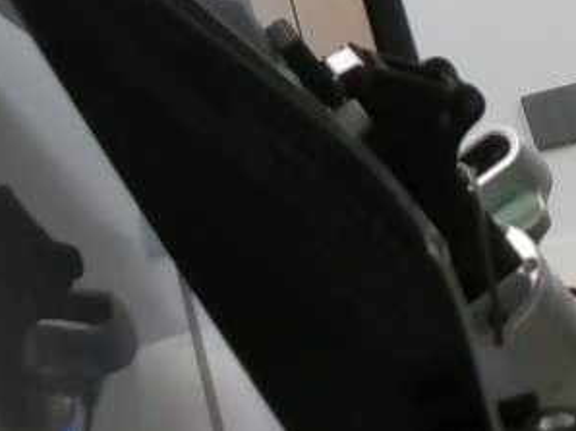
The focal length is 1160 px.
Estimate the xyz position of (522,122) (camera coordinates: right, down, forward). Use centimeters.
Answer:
(34.2, -13.7, 173.5)

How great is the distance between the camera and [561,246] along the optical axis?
1.682 metres

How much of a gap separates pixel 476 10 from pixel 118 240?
1474 millimetres

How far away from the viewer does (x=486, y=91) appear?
1.745 m

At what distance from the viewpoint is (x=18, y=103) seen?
304mm

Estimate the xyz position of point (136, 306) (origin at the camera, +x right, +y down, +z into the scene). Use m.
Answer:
(-0.048, 0.029, 0.370)

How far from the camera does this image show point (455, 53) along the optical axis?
1.759 meters

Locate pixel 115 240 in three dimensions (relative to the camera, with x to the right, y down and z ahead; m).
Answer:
(-0.055, 0.008, 0.366)

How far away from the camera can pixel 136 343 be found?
1.178 feet

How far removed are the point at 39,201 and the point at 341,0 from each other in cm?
149.7

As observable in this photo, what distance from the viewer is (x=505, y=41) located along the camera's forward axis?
1.757 m

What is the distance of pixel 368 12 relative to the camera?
69.56 inches

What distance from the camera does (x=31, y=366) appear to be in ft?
0.876

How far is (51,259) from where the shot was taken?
299 mm

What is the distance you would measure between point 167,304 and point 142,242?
0.025 metres

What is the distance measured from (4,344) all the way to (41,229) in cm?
5.1
